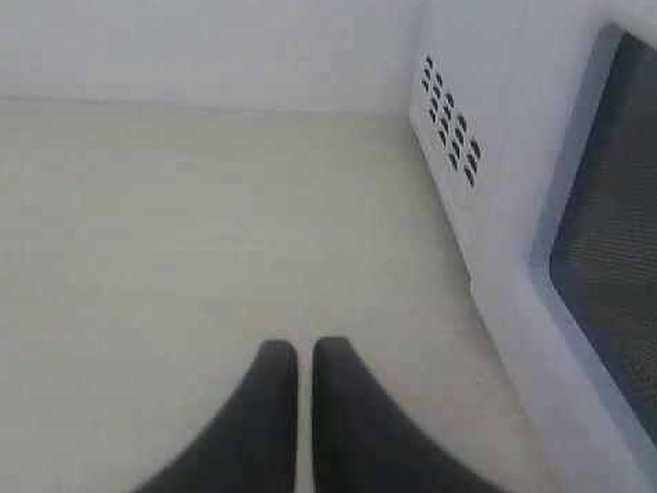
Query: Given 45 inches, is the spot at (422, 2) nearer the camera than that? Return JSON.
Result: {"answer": true}
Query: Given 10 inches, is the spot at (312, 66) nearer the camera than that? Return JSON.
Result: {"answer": false}
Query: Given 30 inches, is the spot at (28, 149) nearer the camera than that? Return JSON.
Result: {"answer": true}
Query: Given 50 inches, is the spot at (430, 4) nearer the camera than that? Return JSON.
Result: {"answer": true}
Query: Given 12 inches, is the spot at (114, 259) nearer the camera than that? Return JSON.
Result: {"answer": false}
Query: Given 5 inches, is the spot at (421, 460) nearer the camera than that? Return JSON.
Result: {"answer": true}
